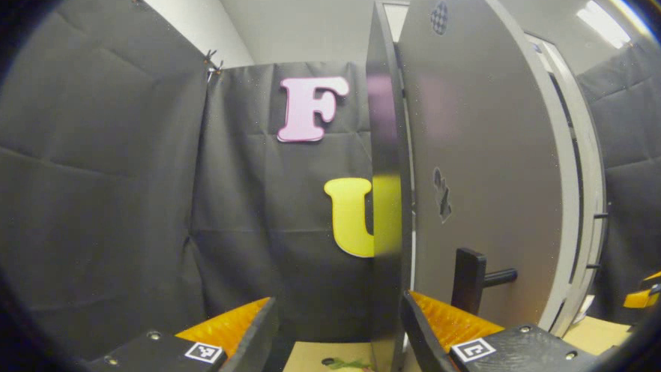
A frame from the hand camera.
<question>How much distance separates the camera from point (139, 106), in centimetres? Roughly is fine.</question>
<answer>56 centimetres</answer>
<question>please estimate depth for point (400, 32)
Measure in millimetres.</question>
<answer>368 millimetres</answer>
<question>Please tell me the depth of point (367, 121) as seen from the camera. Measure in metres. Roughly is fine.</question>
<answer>0.97 metres</answer>
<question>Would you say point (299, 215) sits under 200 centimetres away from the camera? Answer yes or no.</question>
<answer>yes</answer>
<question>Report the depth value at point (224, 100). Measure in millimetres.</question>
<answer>983 millimetres</answer>
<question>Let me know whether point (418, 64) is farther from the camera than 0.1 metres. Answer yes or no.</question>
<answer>yes</answer>
